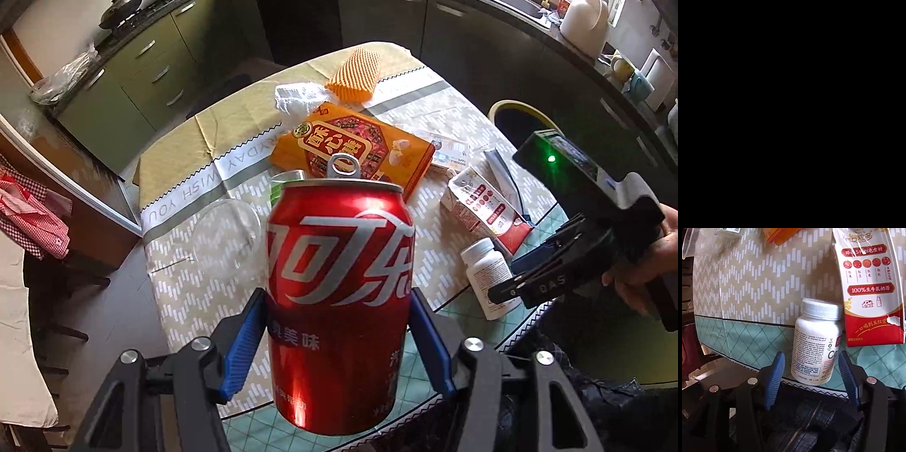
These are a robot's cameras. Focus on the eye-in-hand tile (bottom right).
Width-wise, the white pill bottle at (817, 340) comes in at 4 centimetres.
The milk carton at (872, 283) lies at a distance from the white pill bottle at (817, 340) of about 6 centimetres.
